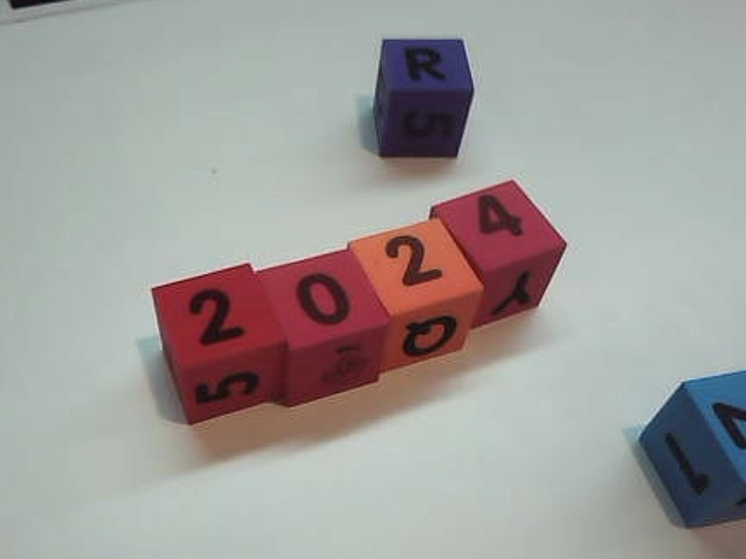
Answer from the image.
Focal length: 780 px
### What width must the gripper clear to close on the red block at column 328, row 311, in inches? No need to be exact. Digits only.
2

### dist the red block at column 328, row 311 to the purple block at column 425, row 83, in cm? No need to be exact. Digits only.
18

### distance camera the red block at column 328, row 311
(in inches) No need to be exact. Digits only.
14

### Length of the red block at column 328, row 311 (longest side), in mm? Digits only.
69

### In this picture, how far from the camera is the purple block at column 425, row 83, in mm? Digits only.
463

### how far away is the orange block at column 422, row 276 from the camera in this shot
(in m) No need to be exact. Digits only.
0.38

